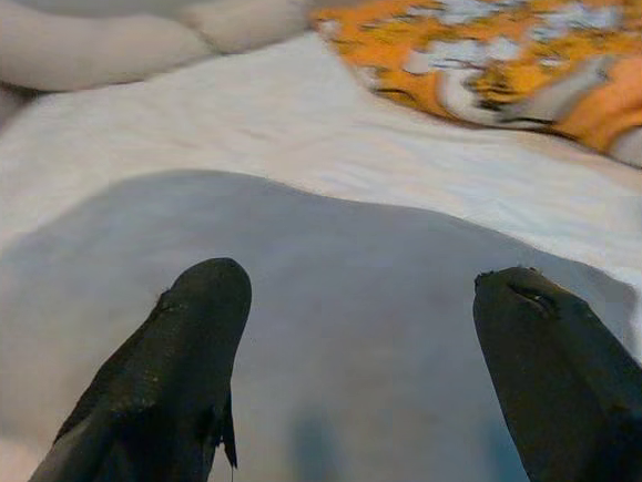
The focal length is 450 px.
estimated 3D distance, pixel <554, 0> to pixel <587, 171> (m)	0.599
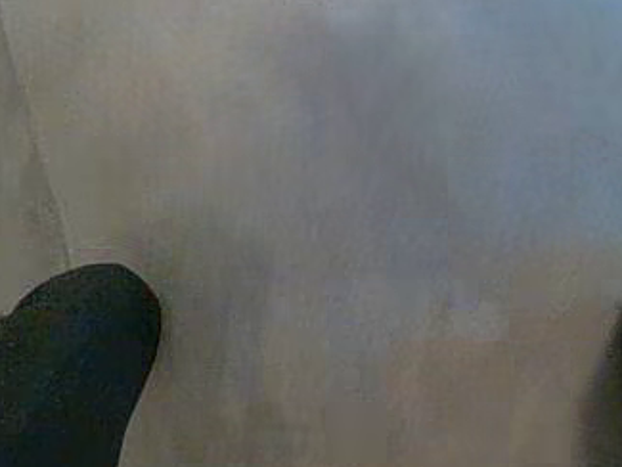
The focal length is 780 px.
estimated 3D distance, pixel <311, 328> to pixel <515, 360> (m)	0.026
